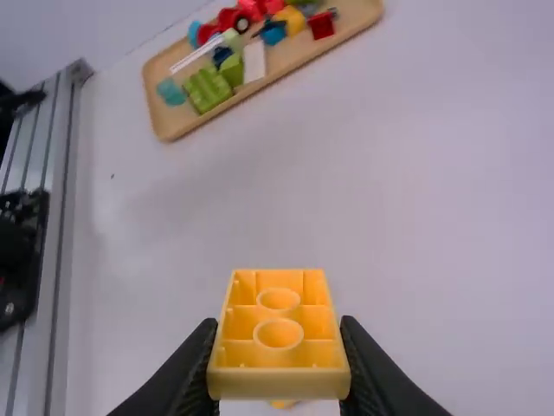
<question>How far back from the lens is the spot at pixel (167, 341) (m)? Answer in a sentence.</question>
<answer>Relative to the camera, the spot at pixel (167, 341) sits at a depth of 0.326 m.</answer>
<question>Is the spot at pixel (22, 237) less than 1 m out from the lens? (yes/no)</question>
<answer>yes</answer>
